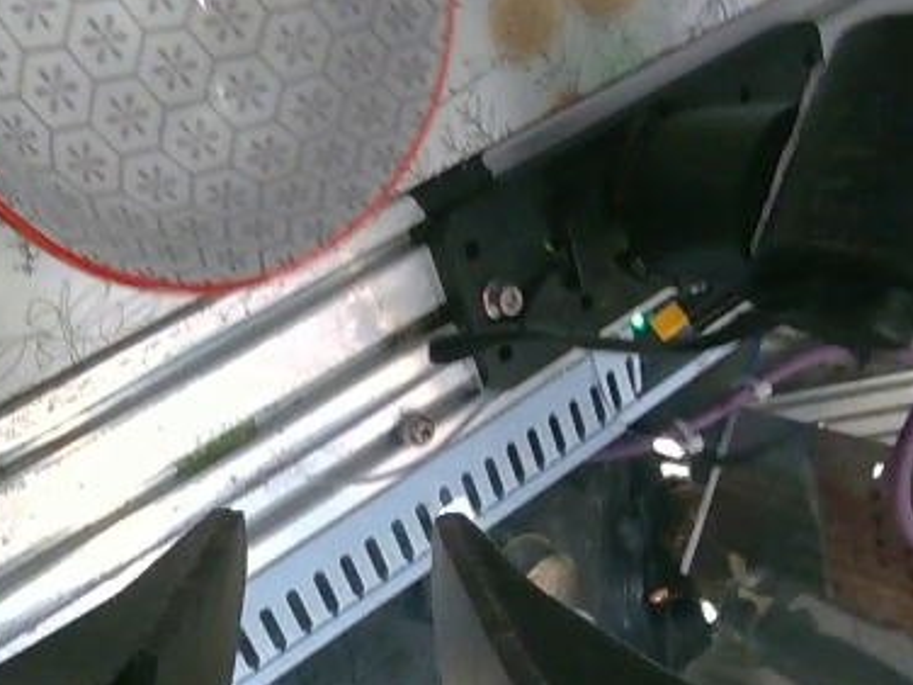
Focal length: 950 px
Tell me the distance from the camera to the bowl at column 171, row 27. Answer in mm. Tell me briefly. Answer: I'd estimate 224 mm.
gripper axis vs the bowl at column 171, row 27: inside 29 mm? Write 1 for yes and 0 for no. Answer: 0
